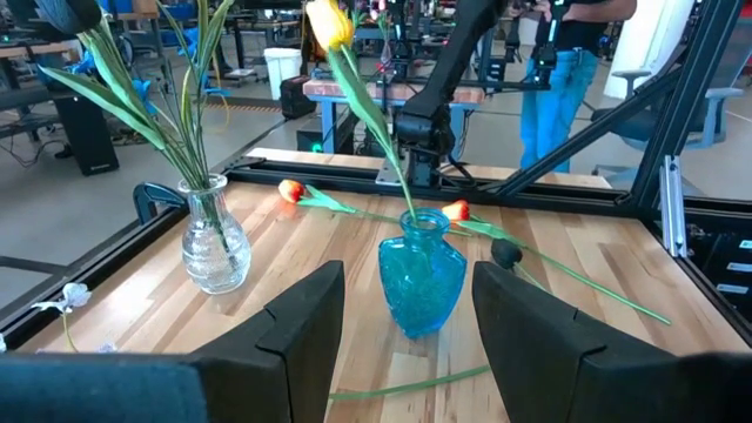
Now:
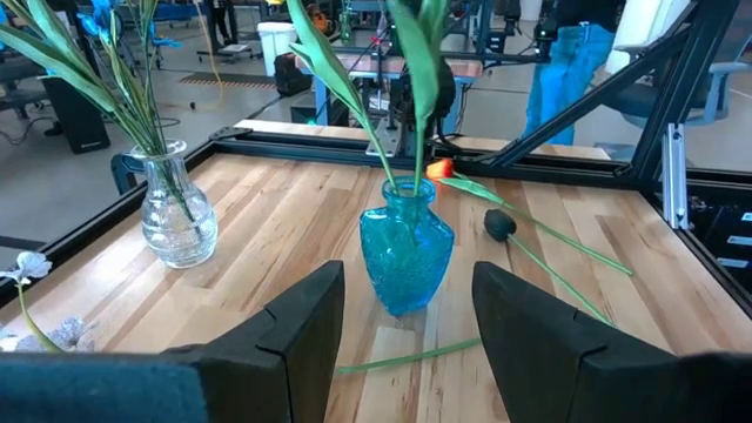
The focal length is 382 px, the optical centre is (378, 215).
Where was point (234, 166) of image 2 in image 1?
[249, 194]
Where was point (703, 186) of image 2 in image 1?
[700, 214]
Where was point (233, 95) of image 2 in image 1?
[239, 119]
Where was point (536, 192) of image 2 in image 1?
[540, 220]
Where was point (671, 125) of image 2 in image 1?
[668, 157]
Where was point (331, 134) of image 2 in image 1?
[341, 163]
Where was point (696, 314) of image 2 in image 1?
[696, 341]
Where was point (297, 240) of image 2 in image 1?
[313, 268]
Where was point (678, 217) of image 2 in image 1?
[677, 246]
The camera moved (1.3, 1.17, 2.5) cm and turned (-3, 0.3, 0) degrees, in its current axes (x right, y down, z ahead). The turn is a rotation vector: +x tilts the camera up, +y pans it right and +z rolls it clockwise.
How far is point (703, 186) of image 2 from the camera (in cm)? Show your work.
In image 1: (700, 214)
Lens distortion: small
Without the rotation = (700, 214) rotated by (3, -0.3, 0) degrees = (697, 194)
Parallax in y = 194 - 186 = 8 px, too small to triangulate
Depth ≈ 58.2 cm
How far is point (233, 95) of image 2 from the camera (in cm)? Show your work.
In image 1: (239, 119)
Lens distortion: small
Without the rotation = (239, 119) rotated by (3, -0.3, 0) degrees = (235, 97)
Parallax in x = 235 - 233 = 2 px, too small to triangulate
Depth ≈ 413.4 cm
